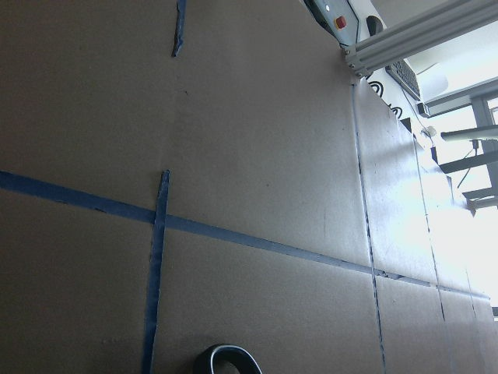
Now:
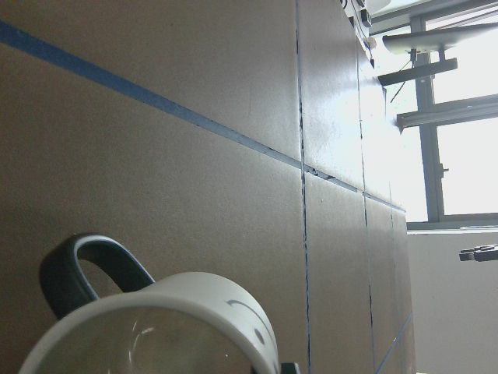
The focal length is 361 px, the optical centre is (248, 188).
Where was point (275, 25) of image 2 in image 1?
[340, 156]
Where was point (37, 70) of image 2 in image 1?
[196, 242]
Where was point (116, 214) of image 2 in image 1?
[238, 333]
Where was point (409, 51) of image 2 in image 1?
[471, 141]
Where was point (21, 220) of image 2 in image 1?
[188, 343]
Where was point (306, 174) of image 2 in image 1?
[377, 277]
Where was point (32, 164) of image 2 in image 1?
[194, 304]
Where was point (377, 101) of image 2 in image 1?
[443, 191]
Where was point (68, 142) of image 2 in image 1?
[212, 286]
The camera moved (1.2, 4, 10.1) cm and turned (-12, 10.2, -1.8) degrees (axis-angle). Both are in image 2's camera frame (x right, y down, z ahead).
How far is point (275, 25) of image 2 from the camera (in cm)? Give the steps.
Same point in image 1: (340, 156)
Lens distortion: small
With the camera's turn undone = (340, 156) rotated by (12, -10.2, 1.8) degrees = (278, 81)
Parallax in y = 81 - 25 = 56 px
Pixels from centre = 81 - 188 = -107 px
Depth = (focal length · move down - pixels from centre · move ahead) / parallax = (361 · 4 - (-107) · 10.1) / 56 = (1444 - (-1080.7)) / 56 = 2524.7 / 56 = 45.1 cm
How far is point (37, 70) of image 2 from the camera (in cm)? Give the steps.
Same point in image 1: (196, 242)
Lens distortion: small
With the camera's turn undone = (196, 242) rotated by (12, -10.2, 1.8) degrees = (128, 164)
Parallax in y = 164 - 70 = 94 px
Pixels from centre = 164 - 188 = -24 px
Depth = (focal length · move down - pixels from centre · move ahead) / parallax = (361 · 4 - (-24) · 10.1) / 94 = (1444 - (-242.4)) / 94 = 1686.4 / 94 = 17.9 cm
